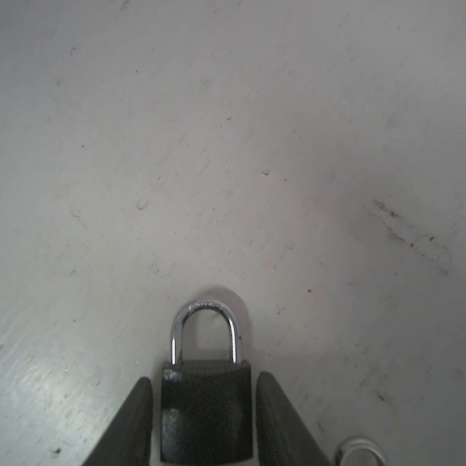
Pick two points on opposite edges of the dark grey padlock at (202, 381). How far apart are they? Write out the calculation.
Actual size ≈ 3.1 cm
Opposite edges: (162, 381), (251, 381)
Size in pixels = 251 − 162 = 89 px
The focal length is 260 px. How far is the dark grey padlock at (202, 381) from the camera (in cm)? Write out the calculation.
Distance from the camera = focal length × actual size / size in pixels = 260 × 3.1 / 89 = 9.1 cm
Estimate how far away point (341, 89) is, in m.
0.12
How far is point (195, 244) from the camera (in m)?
0.11
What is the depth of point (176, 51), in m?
0.12
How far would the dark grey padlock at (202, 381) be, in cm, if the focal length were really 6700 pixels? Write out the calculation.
Distance from the camera = focal length × actual size / size in pixels = 6700 × 3.1 / 89 = 233.4 cm
